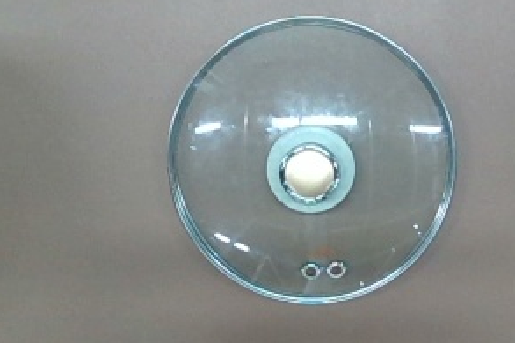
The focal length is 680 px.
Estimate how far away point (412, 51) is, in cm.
55.8
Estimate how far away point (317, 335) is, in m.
0.592
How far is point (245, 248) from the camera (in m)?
0.581
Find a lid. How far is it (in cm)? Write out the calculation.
Pixel: (313, 145)
Edges: (169, 160), (454, 160)
Size in pixels = 454 - 169 = 285 px
Real size ≈ 23.7 cm
Distance from the camera = focal length · real size / size in pixels = 680 · 23.7 / 285 = 56.5 cm
